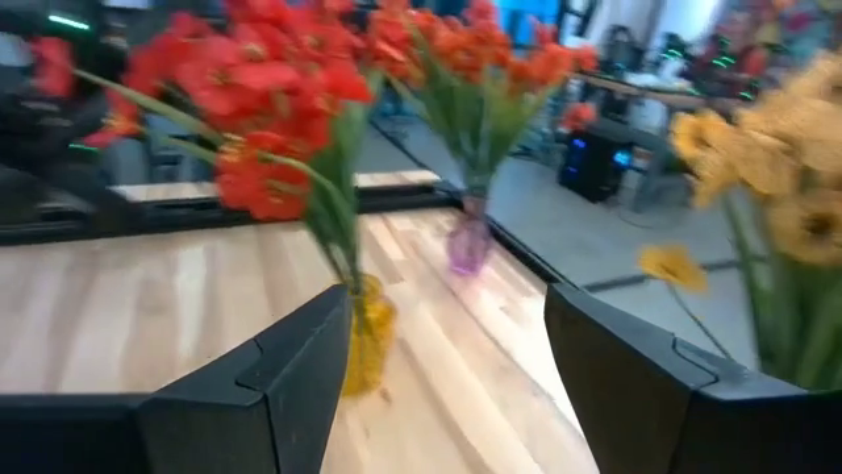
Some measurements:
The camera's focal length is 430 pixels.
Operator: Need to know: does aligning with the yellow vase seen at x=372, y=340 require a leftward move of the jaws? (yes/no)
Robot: yes
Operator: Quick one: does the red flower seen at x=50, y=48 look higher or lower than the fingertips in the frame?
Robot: higher
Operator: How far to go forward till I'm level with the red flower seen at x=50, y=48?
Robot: about 27.5 cm
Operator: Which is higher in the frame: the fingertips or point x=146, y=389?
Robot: the fingertips
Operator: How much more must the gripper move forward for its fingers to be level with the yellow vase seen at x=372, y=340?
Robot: about 21.7 cm
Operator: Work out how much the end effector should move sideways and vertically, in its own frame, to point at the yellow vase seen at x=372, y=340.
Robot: left: 5.1 cm, down: 16.2 cm
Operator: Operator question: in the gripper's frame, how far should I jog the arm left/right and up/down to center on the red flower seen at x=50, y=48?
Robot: left: 30.9 cm, up: 7.5 cm
